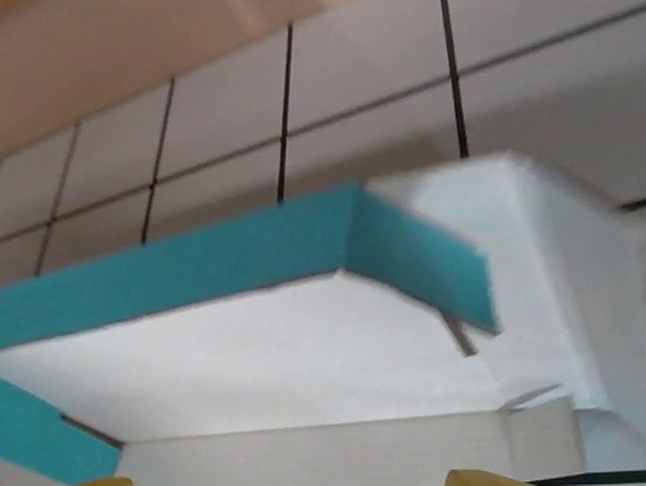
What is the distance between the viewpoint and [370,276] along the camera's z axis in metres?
0.115

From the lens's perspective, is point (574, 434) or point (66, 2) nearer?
point (574, 434)

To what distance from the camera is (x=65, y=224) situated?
41.7cm

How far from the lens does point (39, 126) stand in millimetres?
487

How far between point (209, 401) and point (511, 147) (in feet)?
0.570

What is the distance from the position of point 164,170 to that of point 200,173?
35 millimetres

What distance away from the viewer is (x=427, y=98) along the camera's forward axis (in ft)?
1.034

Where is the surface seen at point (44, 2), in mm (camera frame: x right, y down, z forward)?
(-186, -160, 389)

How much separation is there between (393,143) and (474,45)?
66mm

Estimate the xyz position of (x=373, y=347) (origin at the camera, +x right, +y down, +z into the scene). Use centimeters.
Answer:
(1.6, 3.3, 18.6)

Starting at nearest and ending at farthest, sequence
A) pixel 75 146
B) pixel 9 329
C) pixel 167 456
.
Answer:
pixel 9 329, pixel 167 456, pixel 75 146

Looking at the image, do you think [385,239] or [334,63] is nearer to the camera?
[385,239]

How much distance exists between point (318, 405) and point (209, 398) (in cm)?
4.4

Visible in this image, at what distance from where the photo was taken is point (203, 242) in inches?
5.39

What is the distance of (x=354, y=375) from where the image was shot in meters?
0.205

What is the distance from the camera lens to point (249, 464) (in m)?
0.254

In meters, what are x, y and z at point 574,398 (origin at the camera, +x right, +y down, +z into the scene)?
(0.086, 0.054, 0.207)

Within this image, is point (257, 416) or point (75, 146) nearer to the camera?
point (257, 416)

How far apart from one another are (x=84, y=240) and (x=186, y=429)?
0.186 m

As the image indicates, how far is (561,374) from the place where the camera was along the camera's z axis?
0.642 ft

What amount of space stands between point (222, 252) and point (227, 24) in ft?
1.030

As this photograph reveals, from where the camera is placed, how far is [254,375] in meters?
0.210

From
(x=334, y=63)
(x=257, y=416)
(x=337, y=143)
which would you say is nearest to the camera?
(x=257, y=416)
